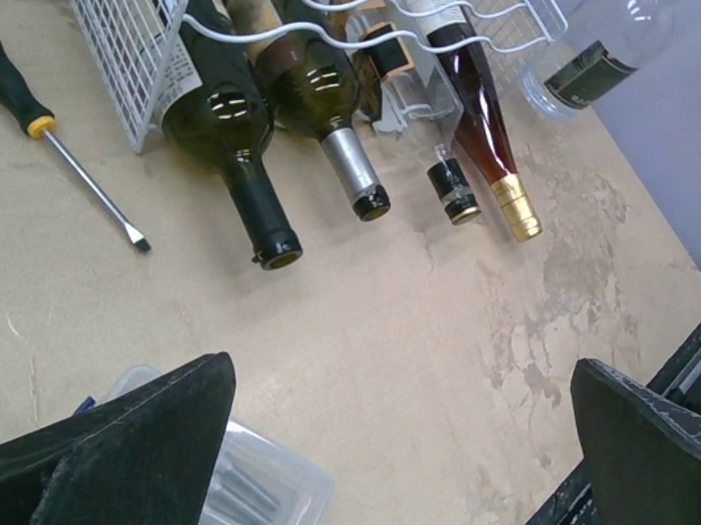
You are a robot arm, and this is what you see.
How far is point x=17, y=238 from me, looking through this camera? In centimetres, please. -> Approx. 36.7 centimetres.
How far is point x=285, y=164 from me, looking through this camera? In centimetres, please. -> Approx. 48.4 centimetres.
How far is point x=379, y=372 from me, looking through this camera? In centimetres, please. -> Approx. 43.7 centimetres.
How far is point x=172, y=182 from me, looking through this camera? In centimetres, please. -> Approx. 42.9 centimetres.
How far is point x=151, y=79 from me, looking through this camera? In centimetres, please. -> Approx. 37.8 centimetres.
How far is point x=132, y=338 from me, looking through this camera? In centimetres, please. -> Approx. 36.9 centimetres.
